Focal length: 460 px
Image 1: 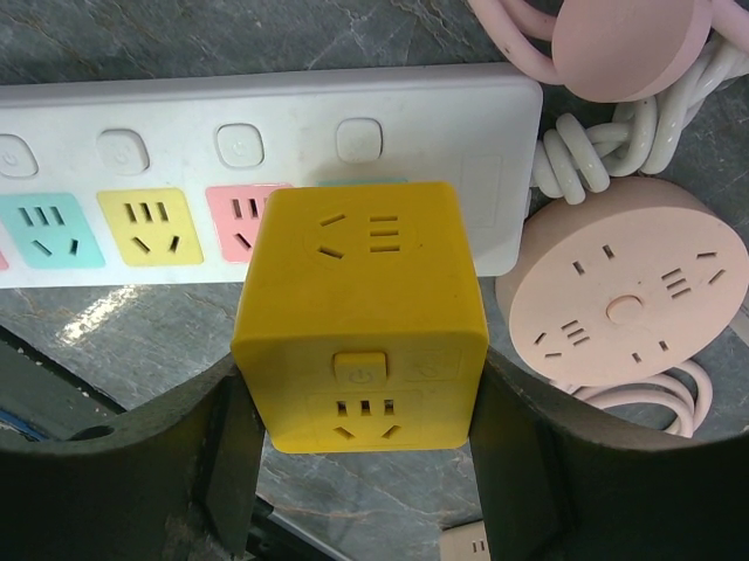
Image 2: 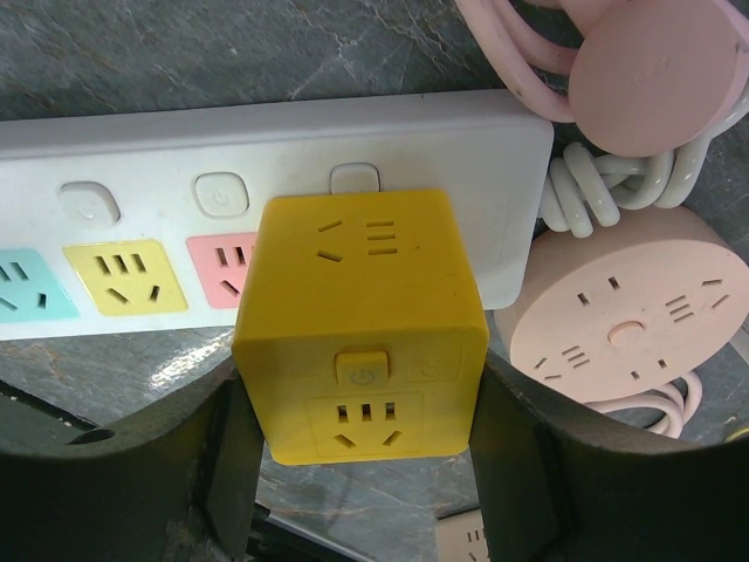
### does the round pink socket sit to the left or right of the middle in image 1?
right

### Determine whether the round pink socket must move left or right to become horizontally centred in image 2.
left

